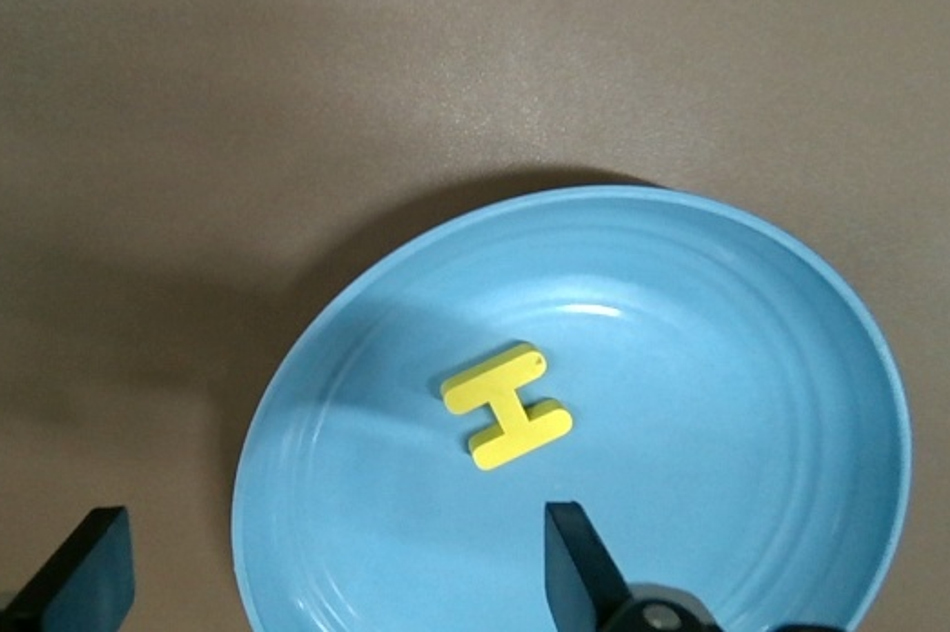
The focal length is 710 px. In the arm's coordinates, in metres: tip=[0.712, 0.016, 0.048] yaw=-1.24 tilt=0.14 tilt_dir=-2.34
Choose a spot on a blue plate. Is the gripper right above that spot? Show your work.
Blue plate: pixel (734, 458)
Going straight down, the gripper lands at: (337, 428)
Error right in the image ≈ 0.124 m
Error up in the image ≈ -0.019 m
Image right, in the arm's axes = (cos(yaw), sin(yaw)) = (cos(-1.24), sin(-1.24)) = (0.325, -0.946)
Image up, in the arm's axes = (-sin(yaw), cos(yaw)) = (0.946, 0.325)
Move = error right · image right + error up · image up = 0.124 · (0.325, -0.946) + (-0.019) · (0.946, 0.325) = (0.022, -0.123) m
Goal = tip + move = (0.712, 0.016) + (0.022, -0.123) = (0.734, -0.107) m
Distance to move = √(0.022² + (-0.123)²) = 0.125 m
Lined up (within 0.02 m)? 0.125 ≥ 0.02, so no
